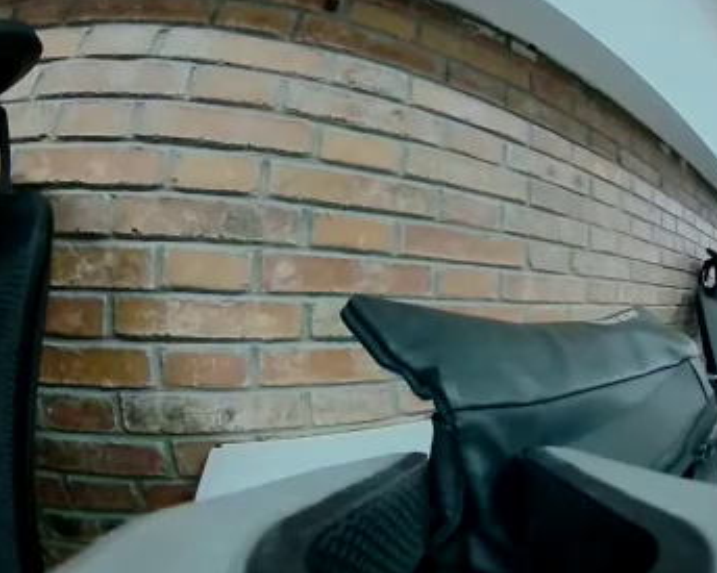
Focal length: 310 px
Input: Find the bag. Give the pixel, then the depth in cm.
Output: (545, 371), 10.8 cm
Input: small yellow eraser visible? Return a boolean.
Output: false
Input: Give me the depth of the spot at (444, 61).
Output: 45.8 cm
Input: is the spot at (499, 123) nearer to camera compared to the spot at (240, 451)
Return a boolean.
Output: false
